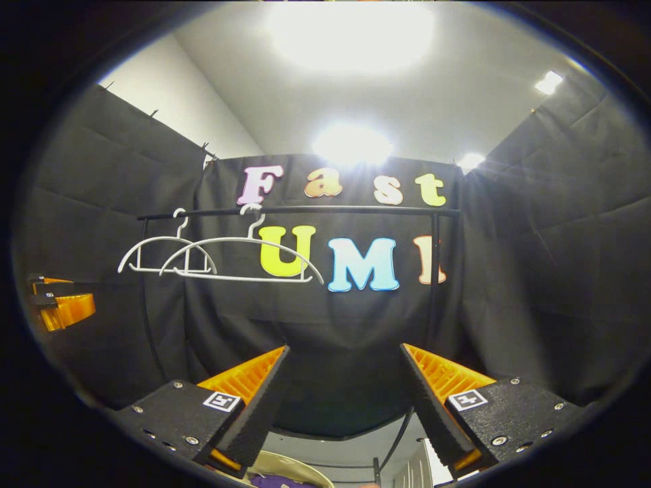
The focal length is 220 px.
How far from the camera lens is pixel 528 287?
566 millimetres

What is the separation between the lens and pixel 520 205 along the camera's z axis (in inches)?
25.62

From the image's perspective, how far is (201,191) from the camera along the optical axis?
4.147 ft

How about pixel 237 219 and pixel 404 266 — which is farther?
pixel 237 219

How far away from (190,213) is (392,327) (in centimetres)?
99.9

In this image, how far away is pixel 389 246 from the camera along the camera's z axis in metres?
1.10

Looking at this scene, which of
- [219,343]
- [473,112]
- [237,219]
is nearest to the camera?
[219,343]

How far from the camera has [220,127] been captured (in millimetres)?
2181

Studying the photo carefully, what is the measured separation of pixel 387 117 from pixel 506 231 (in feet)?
7.76

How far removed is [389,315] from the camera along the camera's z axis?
38.63 inches

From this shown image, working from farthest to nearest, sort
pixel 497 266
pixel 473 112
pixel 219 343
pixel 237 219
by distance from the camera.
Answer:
pixel 473 112, pixel 237 219, pixel 219 343, pixel 497 266

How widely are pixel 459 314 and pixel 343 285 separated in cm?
63.4

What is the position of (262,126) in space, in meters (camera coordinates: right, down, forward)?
(-0.956, -1.911, 2.619)

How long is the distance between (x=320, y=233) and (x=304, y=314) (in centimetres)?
48.6

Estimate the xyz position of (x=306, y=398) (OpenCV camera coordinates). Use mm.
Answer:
(-128, 908, 864)

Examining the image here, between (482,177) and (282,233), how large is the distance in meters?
1.23

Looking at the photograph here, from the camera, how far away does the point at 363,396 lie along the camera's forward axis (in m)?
0.85

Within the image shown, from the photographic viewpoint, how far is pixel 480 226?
976mm

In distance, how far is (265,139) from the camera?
9.761 feet

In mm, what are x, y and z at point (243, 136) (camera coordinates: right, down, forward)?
(-1251, -1783, 2682)

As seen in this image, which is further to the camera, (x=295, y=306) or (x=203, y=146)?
(x=203, y=146)

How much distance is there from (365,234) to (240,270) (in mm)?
712

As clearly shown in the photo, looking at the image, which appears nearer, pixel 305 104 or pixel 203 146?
pixel 203 146
